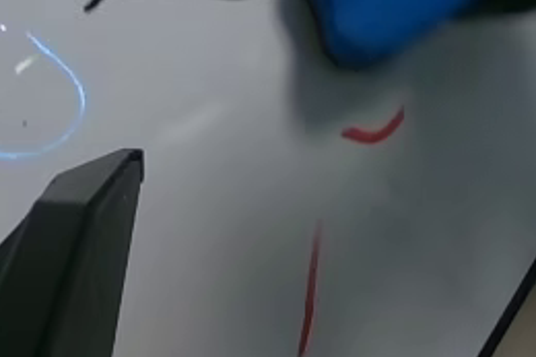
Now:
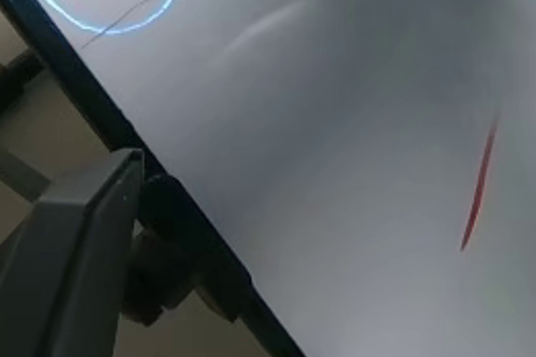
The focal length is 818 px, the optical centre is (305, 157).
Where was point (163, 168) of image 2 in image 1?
hidden
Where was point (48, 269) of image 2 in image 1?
on the gripper
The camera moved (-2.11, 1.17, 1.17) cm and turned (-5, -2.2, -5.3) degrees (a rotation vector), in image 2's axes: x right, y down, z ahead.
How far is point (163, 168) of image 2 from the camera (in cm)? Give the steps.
Match in image 1: hidden, so can't triangulate
Depth: about 13.9 cm
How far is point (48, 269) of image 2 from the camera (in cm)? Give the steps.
Match in image 1: it moves with the camera, so can't triangulate
Depth: about 8.7 cm
